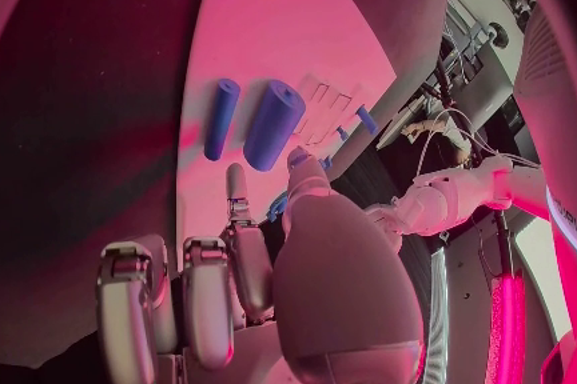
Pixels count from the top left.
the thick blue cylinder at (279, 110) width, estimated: 3 centimeters.
